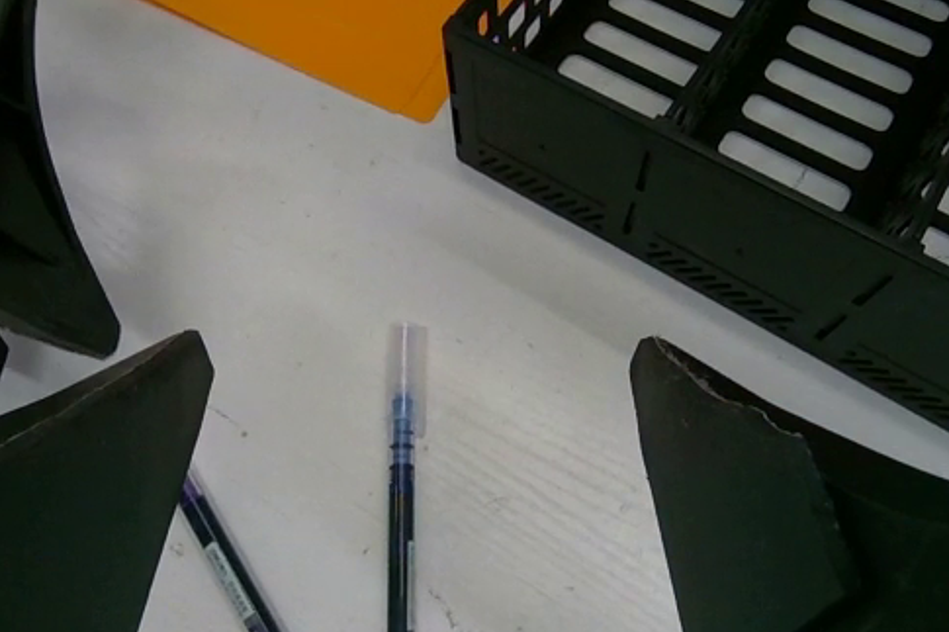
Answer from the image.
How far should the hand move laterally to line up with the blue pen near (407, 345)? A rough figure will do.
Looks like 1 cm left.
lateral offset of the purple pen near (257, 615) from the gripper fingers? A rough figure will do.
6 cm left.
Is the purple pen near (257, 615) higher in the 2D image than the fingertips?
No.
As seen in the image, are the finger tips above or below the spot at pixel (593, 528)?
The finger tips appear above the spot at pixel (593, 528) in the image.
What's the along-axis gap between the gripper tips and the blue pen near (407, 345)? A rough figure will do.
That'd be 9 cm.
